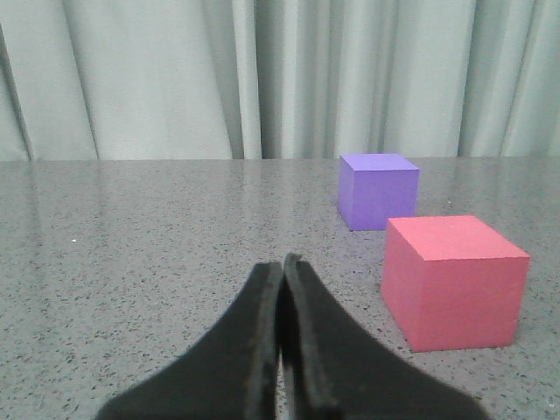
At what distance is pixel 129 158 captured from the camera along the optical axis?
2.121ft

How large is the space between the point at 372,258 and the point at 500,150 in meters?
0.450

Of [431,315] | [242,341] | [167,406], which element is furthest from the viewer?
[431,315]

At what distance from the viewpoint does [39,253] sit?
359mm

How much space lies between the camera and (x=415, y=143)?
26.57 inches

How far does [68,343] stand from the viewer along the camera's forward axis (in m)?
0.252

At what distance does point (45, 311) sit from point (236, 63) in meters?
0.444

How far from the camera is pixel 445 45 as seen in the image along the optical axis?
0.623m

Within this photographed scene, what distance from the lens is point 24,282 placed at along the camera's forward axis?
0.316m

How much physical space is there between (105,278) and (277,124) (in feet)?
1.330

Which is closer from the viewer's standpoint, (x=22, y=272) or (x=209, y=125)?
(x=22, y=272)

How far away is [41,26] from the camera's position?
0.566m

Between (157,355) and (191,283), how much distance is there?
0.076m

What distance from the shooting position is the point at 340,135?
66.9 cm

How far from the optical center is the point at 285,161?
64.5cm

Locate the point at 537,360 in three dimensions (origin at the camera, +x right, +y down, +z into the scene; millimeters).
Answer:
(143, 94, 240)

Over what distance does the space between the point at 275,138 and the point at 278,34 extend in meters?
0.153

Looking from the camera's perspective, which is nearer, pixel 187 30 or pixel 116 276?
pixel 116 276

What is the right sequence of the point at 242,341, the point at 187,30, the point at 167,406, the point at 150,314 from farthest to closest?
the point at 187,30, the point at 150,314, the point at 242,341, the point at 167,406

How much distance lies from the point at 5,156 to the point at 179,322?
504mm

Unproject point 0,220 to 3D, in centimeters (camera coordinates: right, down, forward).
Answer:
(-27.5, 2.9, 42.5)

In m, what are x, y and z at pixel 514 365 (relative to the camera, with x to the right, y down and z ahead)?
(0.127, 0.096, 0.236)
